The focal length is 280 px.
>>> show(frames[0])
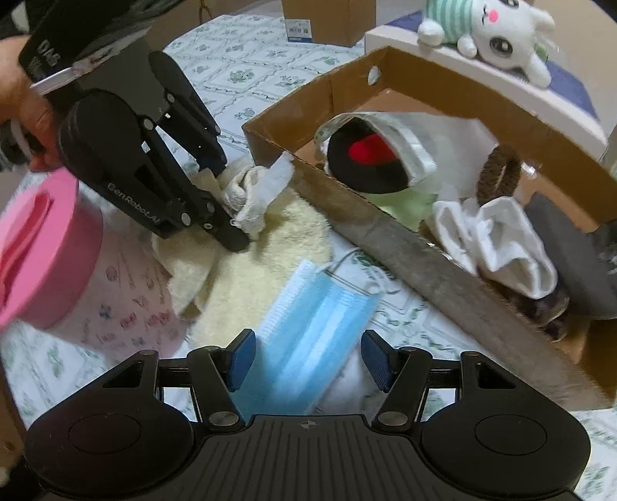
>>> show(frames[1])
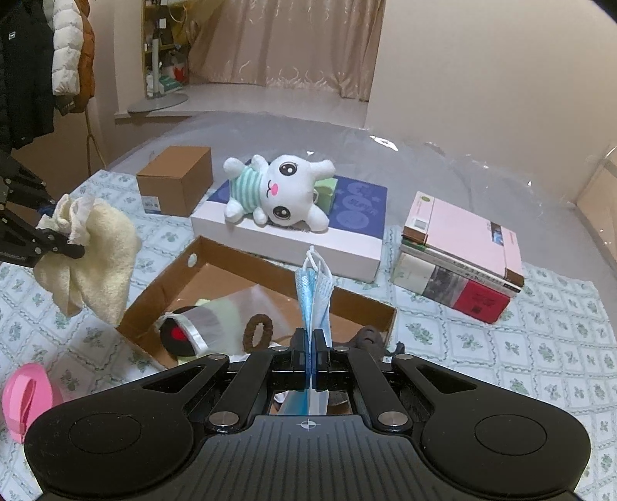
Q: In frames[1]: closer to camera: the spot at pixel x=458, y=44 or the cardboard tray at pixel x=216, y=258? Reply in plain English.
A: In the depth comparison of the spot at pixel x=458, y=44 and the cardboard tray at pixel x=216, y=258, the closer one is the cardboard tray at pixel x=216, y=258.
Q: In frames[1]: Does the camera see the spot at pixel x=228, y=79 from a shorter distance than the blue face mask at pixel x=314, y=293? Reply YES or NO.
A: NO
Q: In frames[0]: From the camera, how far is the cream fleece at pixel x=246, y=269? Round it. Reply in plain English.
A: The distance from the camera to the cream fleece at pixel x=246, y=269 comes out to 20cm.
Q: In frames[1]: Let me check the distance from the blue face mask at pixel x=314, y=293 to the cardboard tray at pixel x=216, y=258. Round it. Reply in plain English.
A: A straight line from the blue face mask at pixel x=314, y=293 to the cardboard tray at pixel x=216, y=258 would be 37cm long.
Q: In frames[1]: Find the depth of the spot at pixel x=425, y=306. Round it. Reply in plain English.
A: The estimated depth of the spot at pixel x=425, y=306 from the camera is 48cm.
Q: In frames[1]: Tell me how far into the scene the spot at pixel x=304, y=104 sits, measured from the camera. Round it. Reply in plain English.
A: Relative to the camera, the spot at pixel x=304, y=104 sits at a depth of 139cm.
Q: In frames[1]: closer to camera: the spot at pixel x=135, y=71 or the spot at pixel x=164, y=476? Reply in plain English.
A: In the comparison between the spot at pixel x=135, y=71 and the spot at pixel x=164, y=476, the closer to the camera is the spot at pixel x=164, y=476.
